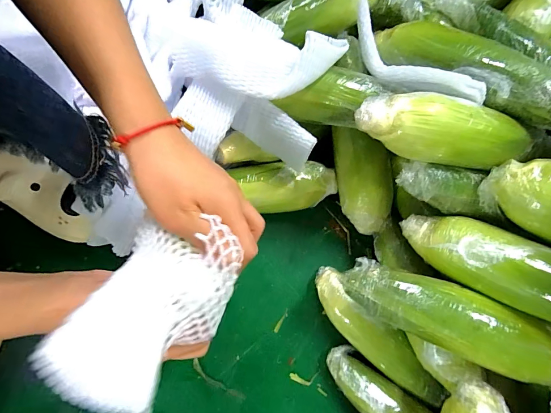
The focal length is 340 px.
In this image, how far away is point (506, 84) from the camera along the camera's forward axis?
310 mm

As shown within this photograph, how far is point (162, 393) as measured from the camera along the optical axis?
43.6cm

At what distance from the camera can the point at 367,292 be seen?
1.090 ft

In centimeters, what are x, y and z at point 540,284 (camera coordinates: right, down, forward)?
(22.3, 6.5, 28.5)

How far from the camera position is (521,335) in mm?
296

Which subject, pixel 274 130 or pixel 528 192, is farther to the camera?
pixel 274 130

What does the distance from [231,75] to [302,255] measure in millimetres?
252

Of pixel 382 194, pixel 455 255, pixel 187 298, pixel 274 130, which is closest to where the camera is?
pixel 187 298

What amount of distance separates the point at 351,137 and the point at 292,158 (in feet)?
0.29

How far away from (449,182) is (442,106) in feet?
0.26

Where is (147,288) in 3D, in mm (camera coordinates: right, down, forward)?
(-82, 52, 218)

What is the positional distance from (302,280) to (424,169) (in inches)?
8.75

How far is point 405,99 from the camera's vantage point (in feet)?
0.94

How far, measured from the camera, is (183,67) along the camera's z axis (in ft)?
1.19

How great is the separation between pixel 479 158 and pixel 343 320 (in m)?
0.23

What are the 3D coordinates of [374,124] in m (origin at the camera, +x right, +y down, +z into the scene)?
(0.085, -0.070, 0.289)

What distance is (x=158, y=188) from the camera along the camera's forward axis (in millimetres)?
237

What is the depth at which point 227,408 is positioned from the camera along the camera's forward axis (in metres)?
0.43

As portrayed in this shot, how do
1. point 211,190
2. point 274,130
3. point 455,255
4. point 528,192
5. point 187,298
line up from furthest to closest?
point 274,130
point 455,255
point 528,192
point 211,190
point 187,298

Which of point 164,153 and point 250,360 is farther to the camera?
point 250,360

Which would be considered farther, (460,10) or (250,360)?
(250,360)

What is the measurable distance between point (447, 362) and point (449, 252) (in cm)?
11.9

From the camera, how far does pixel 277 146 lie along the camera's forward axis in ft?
1.24
